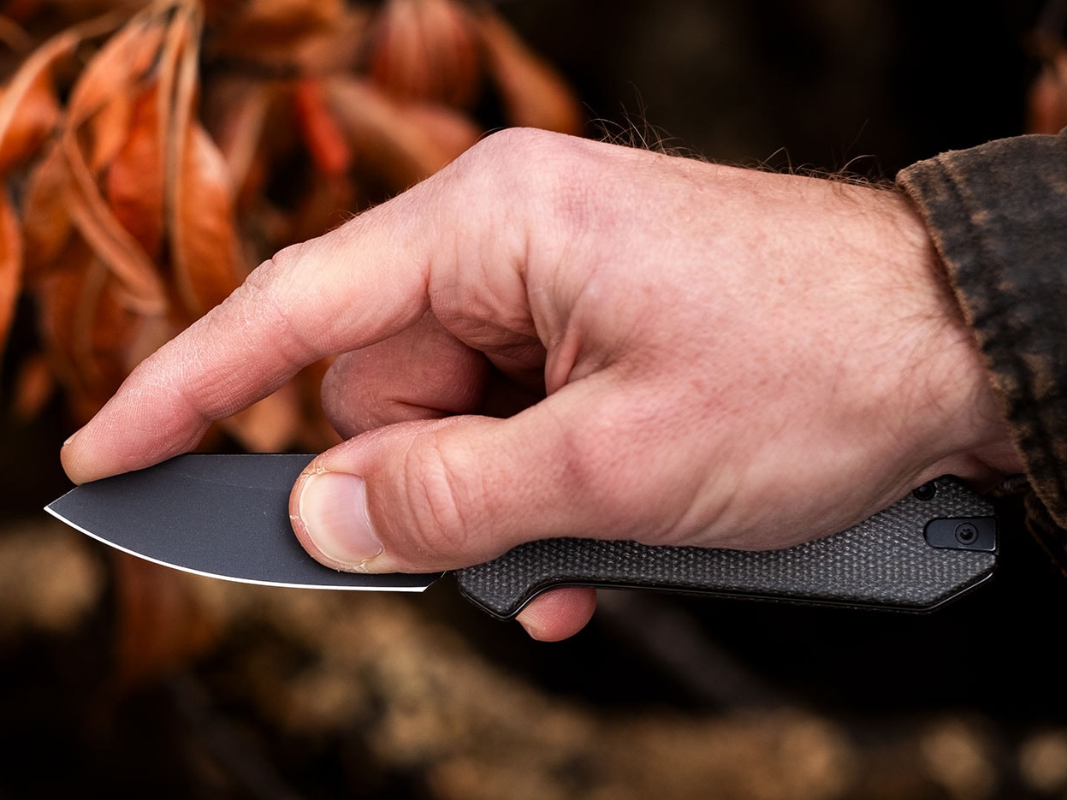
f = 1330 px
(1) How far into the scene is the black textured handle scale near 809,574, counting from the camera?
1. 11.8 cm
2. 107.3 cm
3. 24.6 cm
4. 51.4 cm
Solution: 3.
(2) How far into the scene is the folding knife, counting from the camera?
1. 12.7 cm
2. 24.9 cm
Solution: 2.
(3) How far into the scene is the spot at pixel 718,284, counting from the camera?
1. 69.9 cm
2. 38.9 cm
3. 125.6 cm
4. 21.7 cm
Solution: 4.
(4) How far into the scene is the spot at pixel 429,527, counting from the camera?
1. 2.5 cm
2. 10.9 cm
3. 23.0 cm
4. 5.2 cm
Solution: 3.
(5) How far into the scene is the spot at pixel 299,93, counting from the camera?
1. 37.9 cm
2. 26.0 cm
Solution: 2.
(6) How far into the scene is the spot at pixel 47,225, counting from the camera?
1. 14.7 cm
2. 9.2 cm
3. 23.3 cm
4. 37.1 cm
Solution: 3.
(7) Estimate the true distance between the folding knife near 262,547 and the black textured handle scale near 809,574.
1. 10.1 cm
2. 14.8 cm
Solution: 1.
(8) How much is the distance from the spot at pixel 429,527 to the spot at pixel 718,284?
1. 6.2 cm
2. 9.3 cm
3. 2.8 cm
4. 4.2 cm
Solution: 1.
